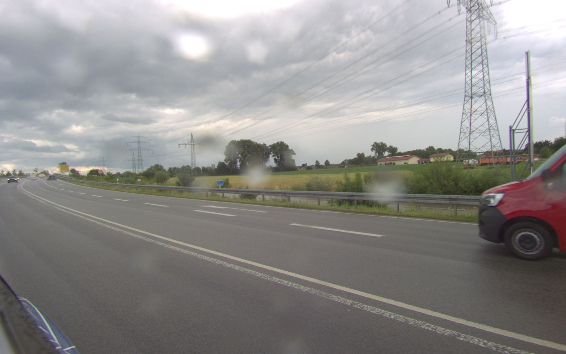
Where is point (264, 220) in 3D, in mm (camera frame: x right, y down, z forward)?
(-487, 1498, 10225)

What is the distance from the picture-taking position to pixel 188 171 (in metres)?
33.7

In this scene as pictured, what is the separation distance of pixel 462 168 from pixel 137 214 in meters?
28.8

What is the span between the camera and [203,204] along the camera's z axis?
16276 millimetres

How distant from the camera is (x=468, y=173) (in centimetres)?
2633

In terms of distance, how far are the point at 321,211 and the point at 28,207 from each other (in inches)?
643

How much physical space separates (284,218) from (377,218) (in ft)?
11.0

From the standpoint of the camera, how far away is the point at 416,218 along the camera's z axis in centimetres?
1053

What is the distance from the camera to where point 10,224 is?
394 inches

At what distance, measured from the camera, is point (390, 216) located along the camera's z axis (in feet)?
35.5

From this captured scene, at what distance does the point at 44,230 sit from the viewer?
875 centimetres

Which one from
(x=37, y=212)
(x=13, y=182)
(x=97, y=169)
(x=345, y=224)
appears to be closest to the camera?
(x=345, y=224)

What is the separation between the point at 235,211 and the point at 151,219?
355 cm

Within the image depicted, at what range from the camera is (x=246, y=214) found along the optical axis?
470 inches

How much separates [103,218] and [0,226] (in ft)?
9.30

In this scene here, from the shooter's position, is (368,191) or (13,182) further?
(13,182)

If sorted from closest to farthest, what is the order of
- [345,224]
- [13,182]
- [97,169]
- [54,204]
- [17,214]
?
[345,224]
[17,214]
[54,204]
[97,169]
[13,182]

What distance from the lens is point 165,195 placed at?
24.7m

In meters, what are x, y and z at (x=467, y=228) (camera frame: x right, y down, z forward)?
(5.25, 1.41, 8.20)

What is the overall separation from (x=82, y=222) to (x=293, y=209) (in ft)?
27.6

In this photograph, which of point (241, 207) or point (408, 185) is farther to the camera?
point (408, 185)

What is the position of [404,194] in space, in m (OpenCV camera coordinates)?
(4.84, 0.69, 11.31)

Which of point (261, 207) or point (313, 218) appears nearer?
point (313, 218)
